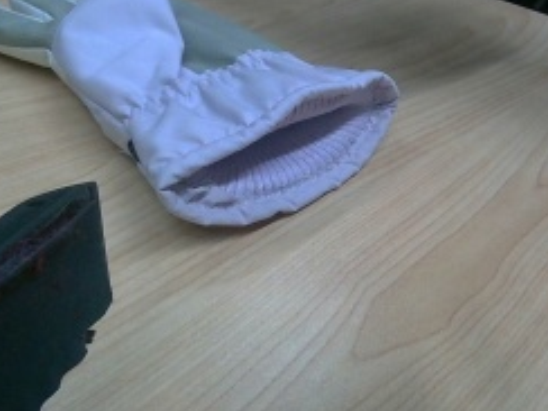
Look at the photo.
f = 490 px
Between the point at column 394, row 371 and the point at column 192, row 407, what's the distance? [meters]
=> 0.057 m
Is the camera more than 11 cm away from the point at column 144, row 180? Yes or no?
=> yes
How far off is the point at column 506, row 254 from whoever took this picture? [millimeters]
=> 177 mm
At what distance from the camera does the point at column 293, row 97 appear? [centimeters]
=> 17.5 cm
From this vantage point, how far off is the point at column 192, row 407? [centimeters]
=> 12.9 cm
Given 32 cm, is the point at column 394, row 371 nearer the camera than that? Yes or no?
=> yes
